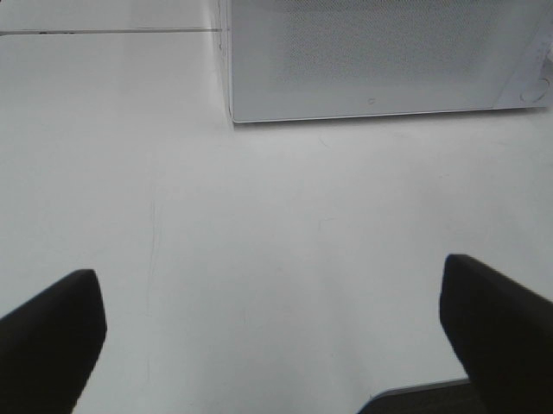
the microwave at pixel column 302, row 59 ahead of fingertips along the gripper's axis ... 15 in.
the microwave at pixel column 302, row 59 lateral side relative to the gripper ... Right.
